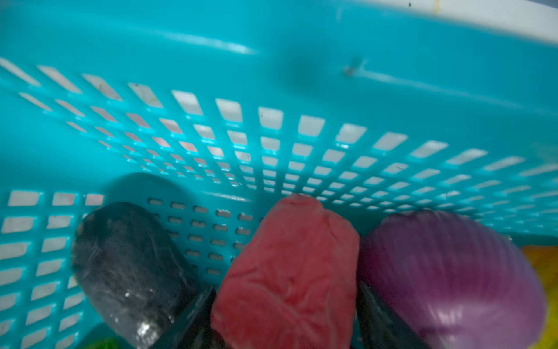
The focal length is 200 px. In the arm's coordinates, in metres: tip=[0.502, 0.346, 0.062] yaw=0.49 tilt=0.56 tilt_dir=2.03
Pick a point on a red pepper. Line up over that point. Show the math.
Red pepper: pixel (290, 241)
Spot straight below the gripper: (281, 295)
Error right in the image ≈ 0.004 m
Error up in the image ≈ 0.025 m
Image right, in the arm's axes = (cos(yaw), sin(yaw)) = (cos(0.49), sin(0.49)) = (0.882, 0.471)
Image up, in the arm's axes = (-sin(yaw), cos(yaw)) = (-0.471, 0.882)
Move = error right × image right + error up × image up = 0.004 × (0.882, 0.471) + 0.025 × (-0.471, 0.882) = (-0.008, 0.024) m
Goal = tip + move = (0.502, 0.346) + (-0.008, 0.024) = (0.494, 0.370) m
Length of the move = √((-0.008)² + 0.024²) = 0.025 m
Lined up to begin with (within 0.02 m)? 0.025 ≥ 0.02, so no
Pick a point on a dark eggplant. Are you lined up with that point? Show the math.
Dark eggplant: pixel (126, 265)
Spot straight below the gripper: (281, 295)
Error right in the image ≈ -0.072 m
Error up in the image ≈ 0.014 m
Image right, in the arm's axes = (cos(yaw), sin(yaw)) = (cos(0.49), sin(0.49)) = (0.882, 0.471)
Image up, in the arm's axes = (-sin(yaw), cos(yaw)) = (-0.471, 0.882)
Move = error right × image right + error up × image up = -0.072 × (0.882, 0.471) + 0.014 × (-0.471, 0.882) = (-0.070, -0.022) m
Goal = tip + move = (0.502, 0.346) + (-0.070, -0.022) = (0.432, 0.324) m
Length of the move = √((-0.070)² + (-0.022)²) = 0.073 m
Lined up (within 0.02 m)? 0.073 ≥ 0.02, so no
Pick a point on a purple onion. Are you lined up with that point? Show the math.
Purple onion: pixel (447, 272)
Spot straight below the gripper: (281, 295)
Error right in the image ≈ 0.065 m
Error up in the image ≈ 0.015 m
Image right, in the arm's axes = (cos(yaw), sin(yaw)) = (cos(0.49), sin(0.49)) = (0.882, 0.471)
Image up, in the arm's axes = (-sin(yaw), cos(yaw)) = (-0.471, 0.882)
Move = error right × image right + error up × image up = 0.065 × (0.882, 0.471) + 0.015 × (-0.471, 0.882) = (0.050, 0.044) m
Goal = tip + move = (0.502, 0.346) + (0.050, 0.044) = (0.552, 0.390) m
Length of the move = √(0.050² + 0.044²) = 0.067 m
Lined up (within 0.02 m)? 0.067 ≥ 0.02, so no
